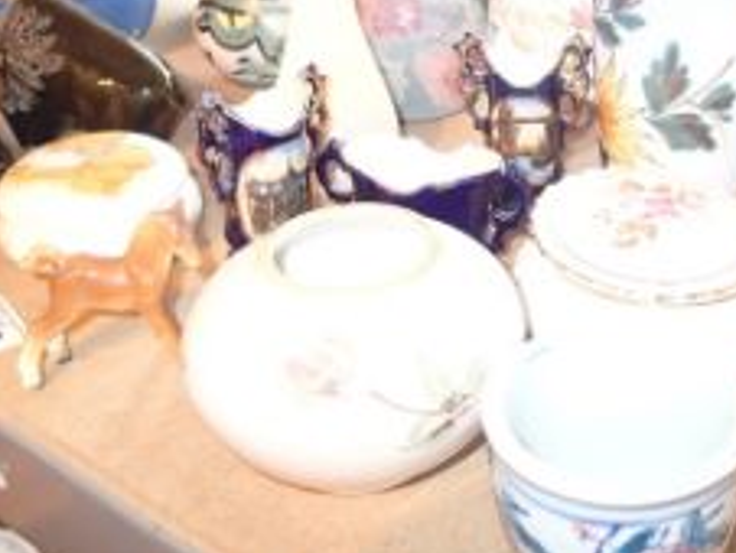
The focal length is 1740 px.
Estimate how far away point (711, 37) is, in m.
0.859
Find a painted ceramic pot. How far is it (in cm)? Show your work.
Position in the image: (350, 346)
Endpoints: (190, 395), (516, 297)
Size in the image = sqrt((516 - 190)**2 + (395 - 297)**2) = 340 px
Real size ~ 13.8 cm
Distance from the camera = focal length * real size / size in the image = 1740 * 13.8 / 340 = 70.6 cm
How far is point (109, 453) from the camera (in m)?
0.744
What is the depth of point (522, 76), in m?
0.904
